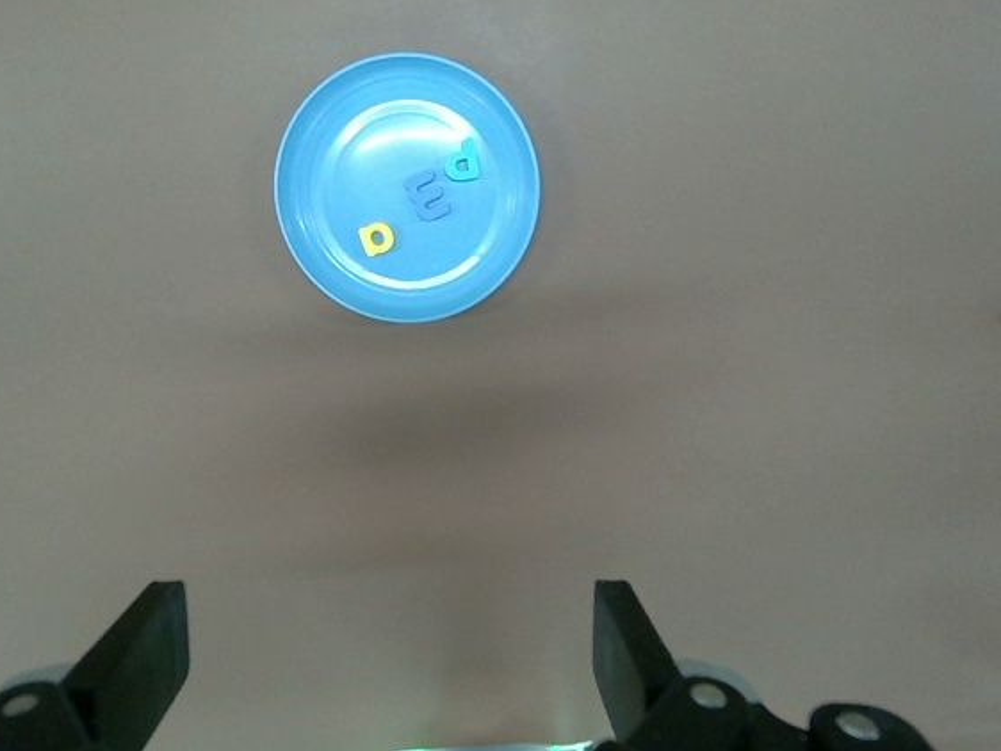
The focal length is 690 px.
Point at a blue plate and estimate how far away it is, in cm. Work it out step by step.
Pixel: (408, 184)
Endpoints: (406, 54), (406, 321)
Size in pixels = 321 - 54 = 267 px
Actual size ≈ 19.6 cm
Distance from the camera = focal length * actual size / size in pixels = 690 * 19.6 / 267 = 50.7 cm
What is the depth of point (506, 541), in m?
0.604
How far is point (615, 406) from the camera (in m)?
0.573
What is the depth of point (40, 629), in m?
0.634
